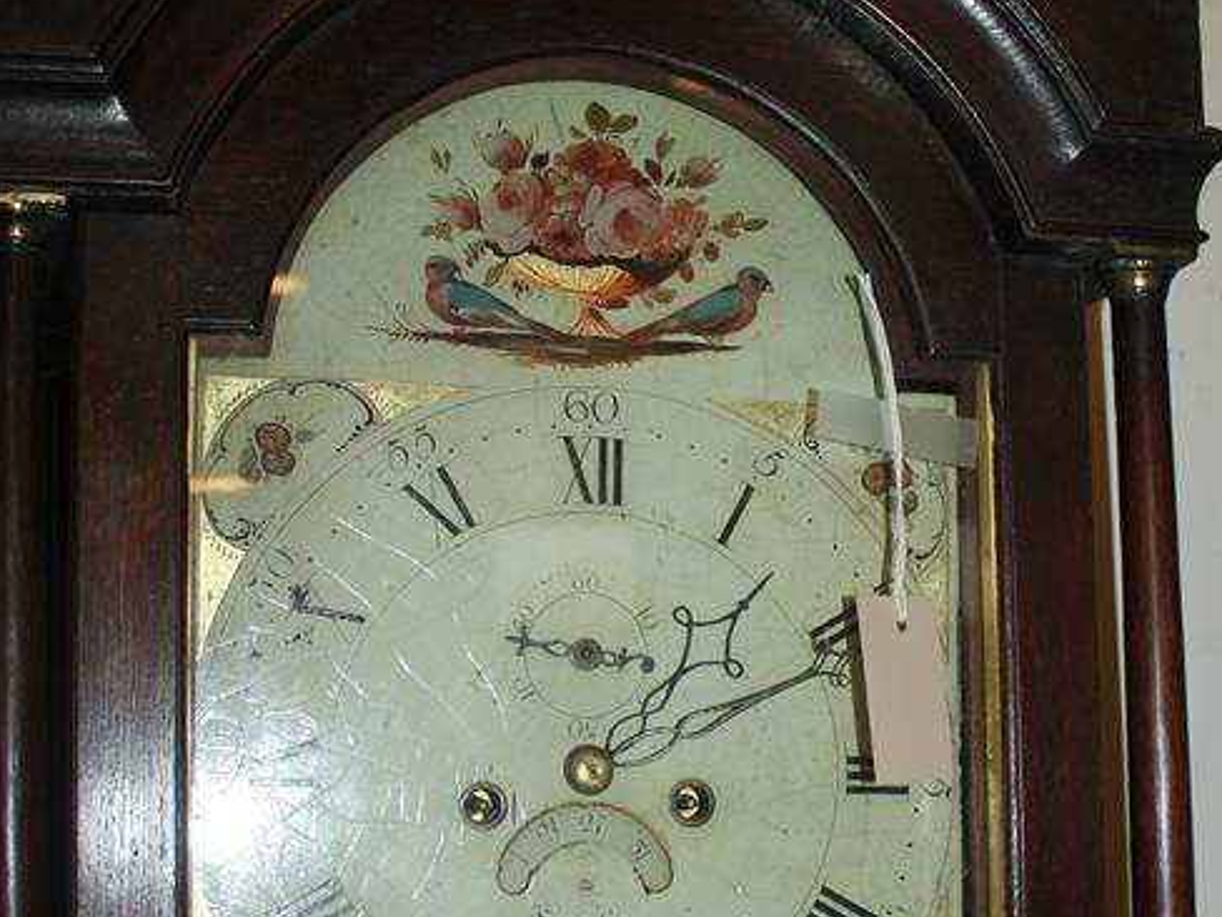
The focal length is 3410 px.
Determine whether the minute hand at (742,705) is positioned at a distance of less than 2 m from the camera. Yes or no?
Yes.
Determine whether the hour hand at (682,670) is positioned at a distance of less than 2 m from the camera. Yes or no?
Yes.
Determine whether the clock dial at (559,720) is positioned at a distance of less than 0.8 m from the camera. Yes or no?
No.
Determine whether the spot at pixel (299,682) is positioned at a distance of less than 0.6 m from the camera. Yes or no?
No.
